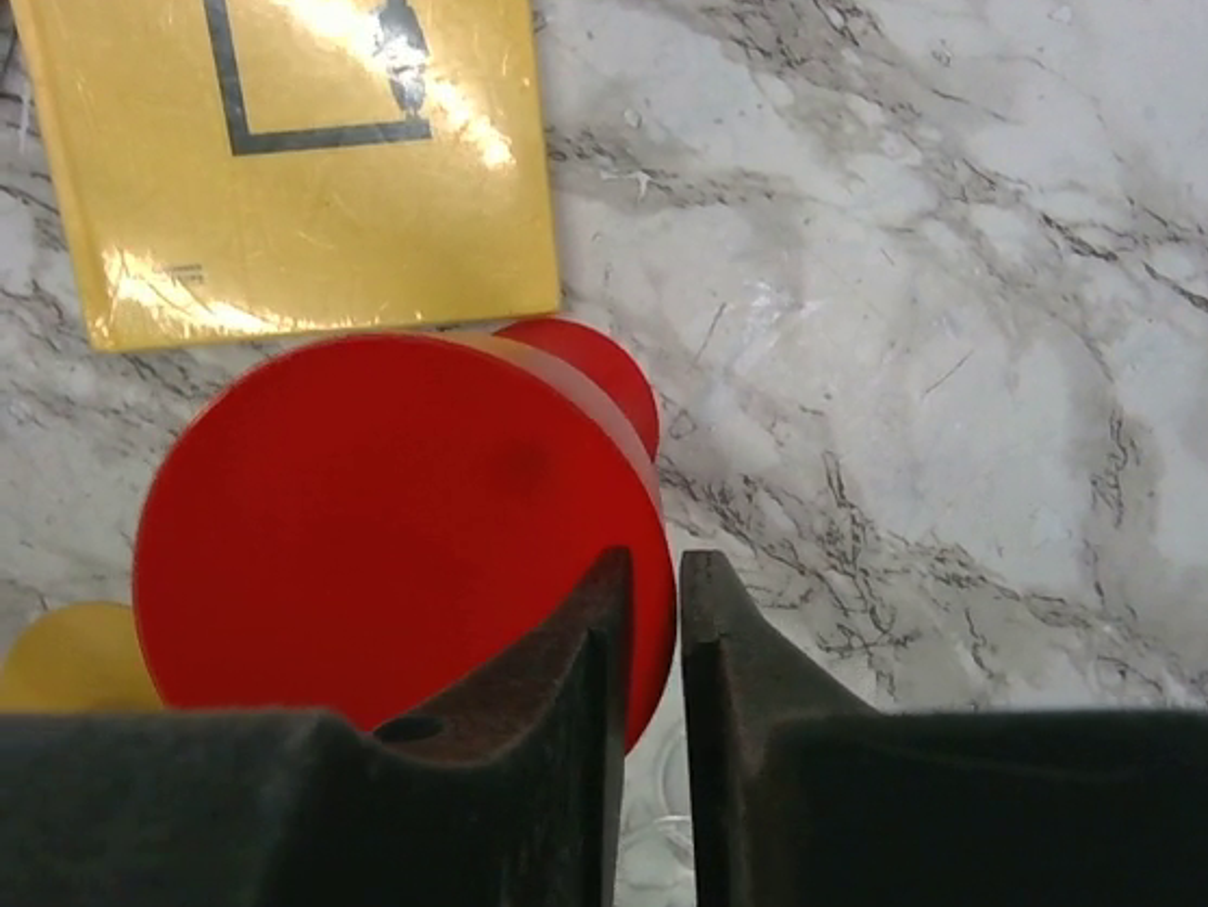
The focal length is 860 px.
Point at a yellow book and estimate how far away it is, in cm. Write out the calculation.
Position in the image: (291, 118)
Edges: (45, 142), (536, 102)
Size in pixels = sqrt((536 - 45)**2 + (142 - 102)**2) = 493 px
Real size ~ 14.7 cm
Distance from the camera = focal length * real size / size in pixels = 860 * 14.7 / 493 = 25.6 cm
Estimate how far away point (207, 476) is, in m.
0.13
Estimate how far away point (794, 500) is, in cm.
30.1
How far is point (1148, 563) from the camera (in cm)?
31.3
